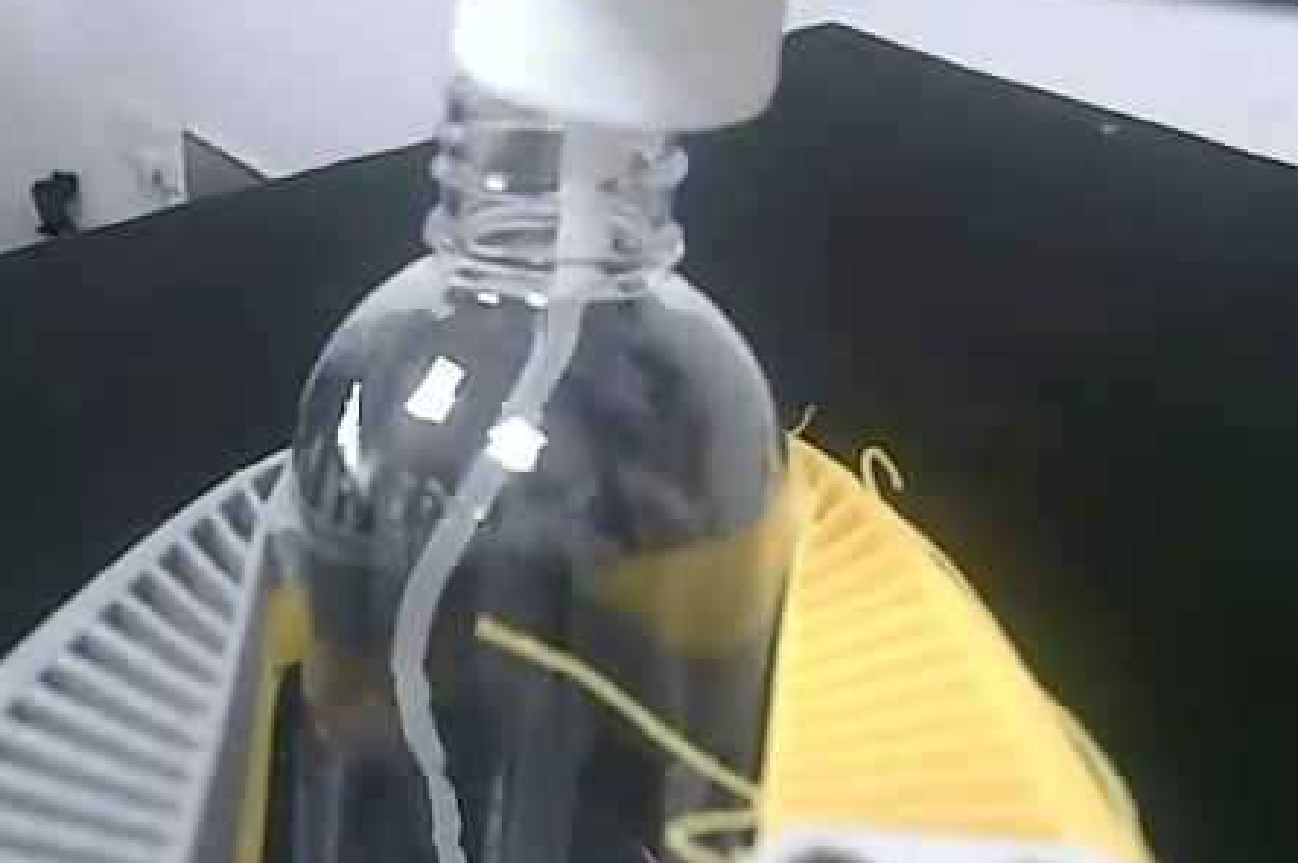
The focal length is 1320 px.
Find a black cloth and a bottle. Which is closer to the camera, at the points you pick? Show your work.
Black cloth: at (1168, 371), depth ≈ 47.4 cm
Bottle: at (538, 438), depth ≈ 10.1 cm
Comparison: 10.1 < 47.4
Closer: bottle
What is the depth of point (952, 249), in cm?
56.3
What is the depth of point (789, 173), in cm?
64.0
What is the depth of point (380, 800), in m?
0.109
